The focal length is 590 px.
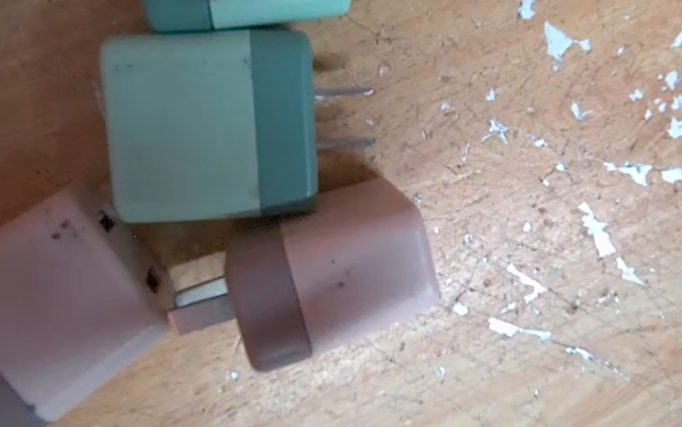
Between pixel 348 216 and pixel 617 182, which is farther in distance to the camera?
pixel 617 182

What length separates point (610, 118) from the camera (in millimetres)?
177

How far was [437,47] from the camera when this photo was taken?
165 mm

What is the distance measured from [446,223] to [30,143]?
11.2 centimetres

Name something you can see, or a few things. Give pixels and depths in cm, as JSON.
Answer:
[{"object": "pink plug", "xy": [328, 278], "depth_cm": 13.3}]

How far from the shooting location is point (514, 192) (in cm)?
17.9

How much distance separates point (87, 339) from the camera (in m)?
0.14

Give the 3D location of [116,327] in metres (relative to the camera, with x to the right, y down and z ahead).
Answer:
(-0.050, 0.023, 0.145)

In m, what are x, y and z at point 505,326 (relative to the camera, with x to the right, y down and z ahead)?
(0.055, 0.034, 0.189)

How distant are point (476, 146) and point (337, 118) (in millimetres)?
43

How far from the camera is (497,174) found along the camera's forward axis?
0.579 ft

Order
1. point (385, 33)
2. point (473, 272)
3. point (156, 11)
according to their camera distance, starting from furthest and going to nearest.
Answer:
point (473, 272)
point (385, 33)
point (156, 11)

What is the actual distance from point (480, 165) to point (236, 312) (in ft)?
0.27

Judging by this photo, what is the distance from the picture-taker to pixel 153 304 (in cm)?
14.9

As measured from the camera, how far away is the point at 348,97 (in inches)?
6.51

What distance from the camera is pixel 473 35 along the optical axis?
0.543 ft

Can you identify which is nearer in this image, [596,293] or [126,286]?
[126,286]

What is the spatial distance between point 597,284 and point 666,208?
0.112 feet
